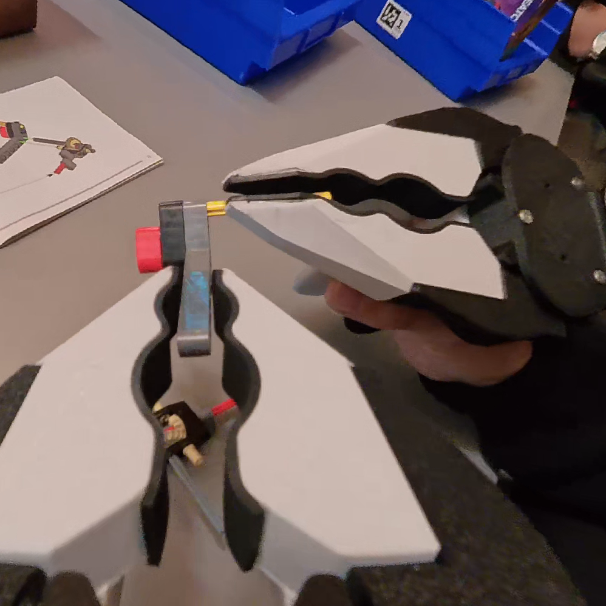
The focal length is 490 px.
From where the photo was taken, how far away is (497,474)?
0.31m

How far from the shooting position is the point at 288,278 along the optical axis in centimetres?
32.4

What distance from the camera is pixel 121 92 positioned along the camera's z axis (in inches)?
14.07

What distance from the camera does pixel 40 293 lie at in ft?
0.76
